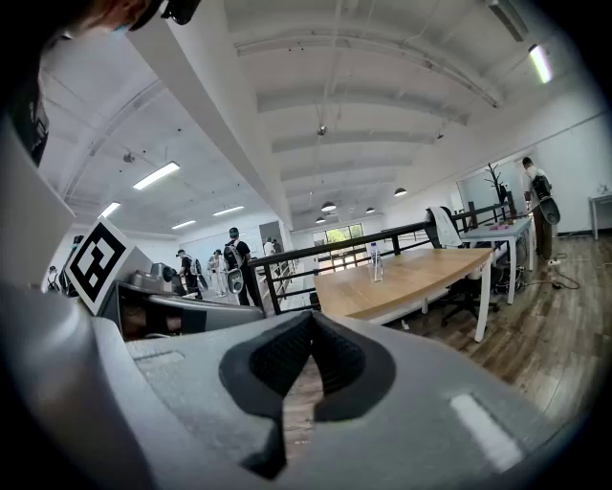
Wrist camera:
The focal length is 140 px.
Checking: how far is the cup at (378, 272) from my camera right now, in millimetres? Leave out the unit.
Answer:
804
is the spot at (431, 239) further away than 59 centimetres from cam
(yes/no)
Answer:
yes
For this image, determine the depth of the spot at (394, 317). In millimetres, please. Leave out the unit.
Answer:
1355
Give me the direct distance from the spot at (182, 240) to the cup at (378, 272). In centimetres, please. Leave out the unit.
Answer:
716.0
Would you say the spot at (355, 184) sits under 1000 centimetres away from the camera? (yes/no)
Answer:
yes
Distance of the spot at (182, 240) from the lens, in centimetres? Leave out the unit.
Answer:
500.0
